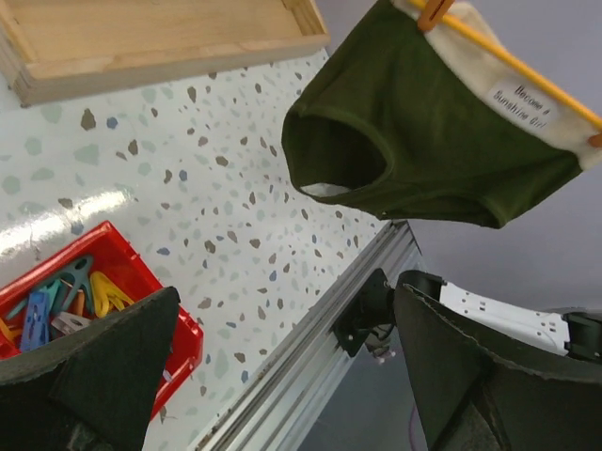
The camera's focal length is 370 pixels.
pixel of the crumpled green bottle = Not found
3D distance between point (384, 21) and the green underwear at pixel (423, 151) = 11.9 centimetres
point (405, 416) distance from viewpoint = 70.8 centimetres
